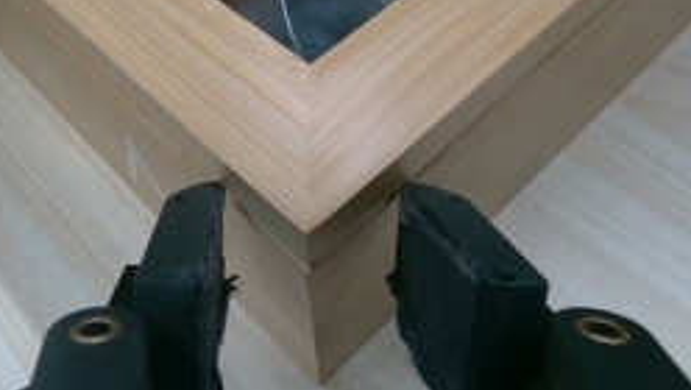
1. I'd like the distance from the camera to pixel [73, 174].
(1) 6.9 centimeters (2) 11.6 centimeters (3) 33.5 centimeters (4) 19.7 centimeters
(4)
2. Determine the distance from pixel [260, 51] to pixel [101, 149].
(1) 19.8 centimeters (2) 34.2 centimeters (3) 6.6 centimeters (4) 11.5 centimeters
(4)
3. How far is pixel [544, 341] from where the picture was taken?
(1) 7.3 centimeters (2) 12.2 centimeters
(1)
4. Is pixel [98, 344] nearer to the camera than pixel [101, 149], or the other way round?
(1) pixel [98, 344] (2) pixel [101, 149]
(1)
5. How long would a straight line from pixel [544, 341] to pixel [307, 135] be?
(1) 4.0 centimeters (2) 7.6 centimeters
(1)
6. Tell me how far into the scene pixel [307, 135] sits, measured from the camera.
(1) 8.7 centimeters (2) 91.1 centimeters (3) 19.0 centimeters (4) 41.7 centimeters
(1)
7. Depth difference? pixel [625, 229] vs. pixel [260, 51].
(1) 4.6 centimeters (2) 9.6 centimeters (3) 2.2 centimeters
(2)
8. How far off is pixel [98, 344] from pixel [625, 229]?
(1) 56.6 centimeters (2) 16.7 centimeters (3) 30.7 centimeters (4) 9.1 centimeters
(2)
